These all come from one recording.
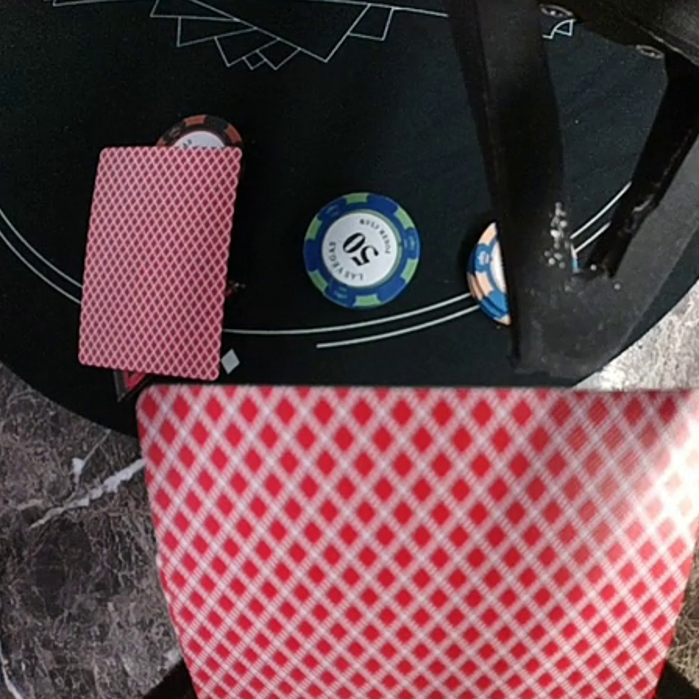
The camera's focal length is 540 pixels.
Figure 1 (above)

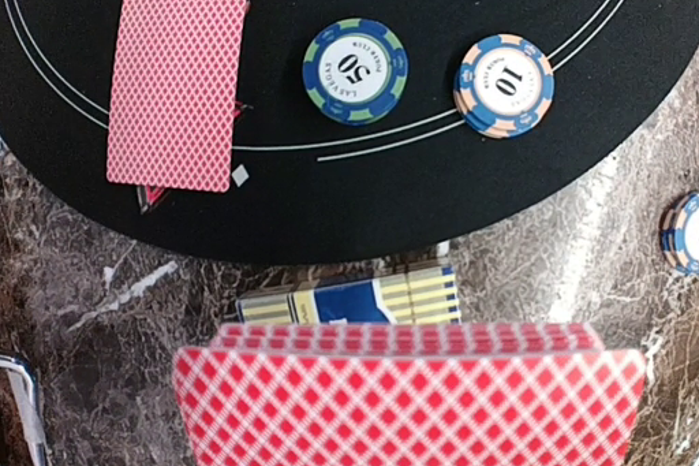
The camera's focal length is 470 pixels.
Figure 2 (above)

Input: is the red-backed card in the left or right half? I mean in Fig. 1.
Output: left
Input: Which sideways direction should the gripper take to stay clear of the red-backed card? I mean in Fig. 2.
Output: right
